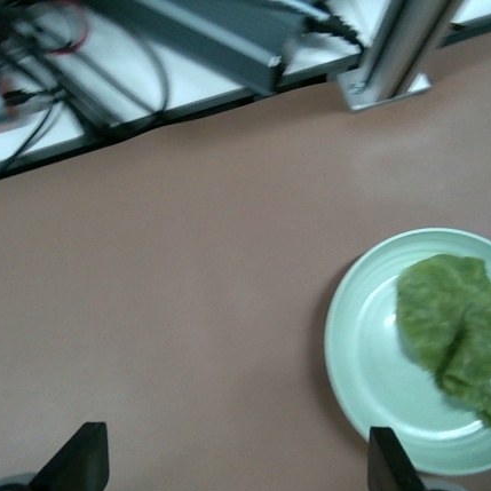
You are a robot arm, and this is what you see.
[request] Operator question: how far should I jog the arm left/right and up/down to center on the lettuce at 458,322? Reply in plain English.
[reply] To line the gripper up with the lettuce at 458,322, it should move 17.3 cm right and 0.7 cm up.
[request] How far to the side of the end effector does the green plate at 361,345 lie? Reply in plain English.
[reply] The lateral shift required before the jaws line up with the green plate at 361,345 is 8.9 cm right.
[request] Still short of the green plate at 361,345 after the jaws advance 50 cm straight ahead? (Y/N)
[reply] N
